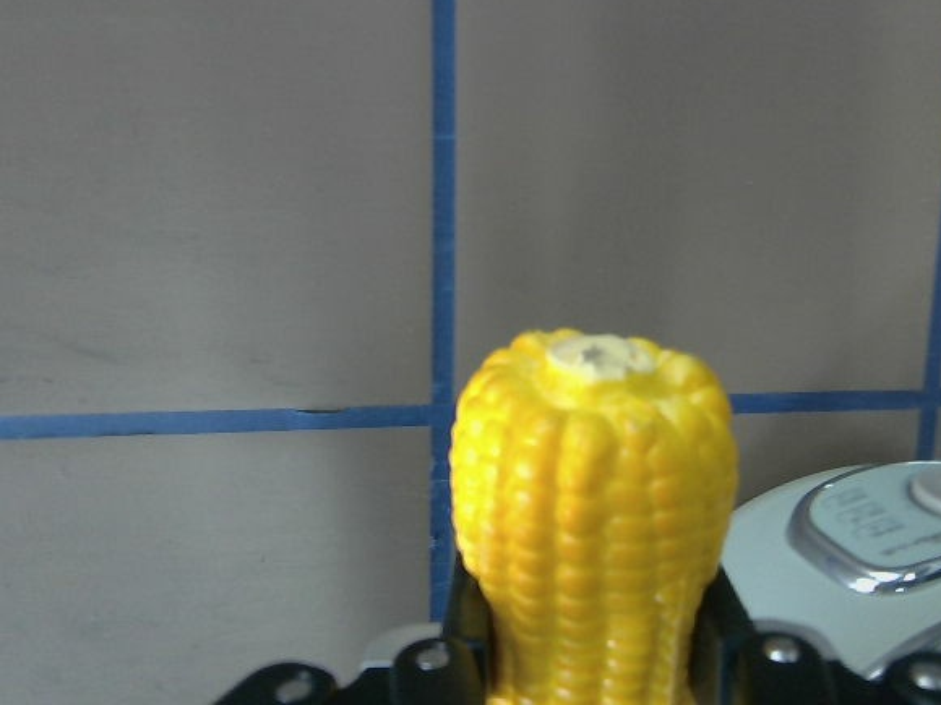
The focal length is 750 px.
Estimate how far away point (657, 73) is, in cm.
32.0
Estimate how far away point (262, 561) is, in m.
0.33
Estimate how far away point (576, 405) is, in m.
0.13
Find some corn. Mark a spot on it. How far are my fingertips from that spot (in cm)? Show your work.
Where the fingertips would meet: pixel (581, 587), depth ~ 16.0 cm
Corn: pixel (592, 449), depth ~ 11.9 cm
Ahead = object depth - fingertip depth = 11.9 - 16.0 = -4.1 cm
Right of the fingertips ~ -0.1 cm
Down from the fingertips ~ -3.7 cm
Total distance = sqrt(ahead**2 + right**2 + down**2) = sqrt((-4.1)**2 + (-0.1)**2 + (-3.7)**2) = 5.5 cm
